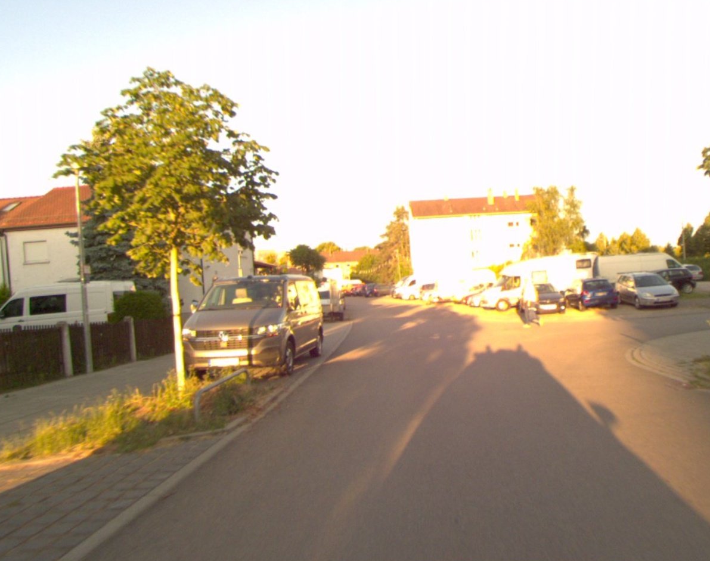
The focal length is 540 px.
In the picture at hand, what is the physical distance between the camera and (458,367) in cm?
1097

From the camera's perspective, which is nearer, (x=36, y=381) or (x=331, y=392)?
(x=331, y=392)

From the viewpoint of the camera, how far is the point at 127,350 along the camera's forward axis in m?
15.0

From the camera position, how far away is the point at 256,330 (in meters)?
9.88

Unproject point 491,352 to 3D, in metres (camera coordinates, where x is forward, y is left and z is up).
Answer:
(12.93, -3.45, -1.76)

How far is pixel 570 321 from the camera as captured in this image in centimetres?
2055

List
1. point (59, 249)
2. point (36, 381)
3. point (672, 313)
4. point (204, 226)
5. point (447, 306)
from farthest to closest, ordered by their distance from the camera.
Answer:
point (447, 306) → point (59, 249) → point (672, 313) → point (36, 381) → point (204, 226)

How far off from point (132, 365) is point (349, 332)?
27.4 feet

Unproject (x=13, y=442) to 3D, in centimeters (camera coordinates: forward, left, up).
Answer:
(729, 404, -198)

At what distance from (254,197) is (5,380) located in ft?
19.6

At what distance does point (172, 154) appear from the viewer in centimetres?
681

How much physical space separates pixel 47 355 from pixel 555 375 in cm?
1010

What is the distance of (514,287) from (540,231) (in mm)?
32556

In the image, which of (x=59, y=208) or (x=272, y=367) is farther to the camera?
(x=59, y=208)

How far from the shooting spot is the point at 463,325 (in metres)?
21.5

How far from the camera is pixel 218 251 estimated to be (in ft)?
22.5

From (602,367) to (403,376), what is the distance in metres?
3.85

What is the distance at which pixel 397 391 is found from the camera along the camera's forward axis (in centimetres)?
886

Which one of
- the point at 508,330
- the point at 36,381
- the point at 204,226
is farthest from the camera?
the point at 508,330

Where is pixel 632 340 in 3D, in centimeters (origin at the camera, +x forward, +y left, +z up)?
(1323, -735, -157)

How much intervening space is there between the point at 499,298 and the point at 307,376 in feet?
62.8

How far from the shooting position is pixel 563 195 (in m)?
58.5

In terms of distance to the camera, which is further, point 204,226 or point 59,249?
point 59,249
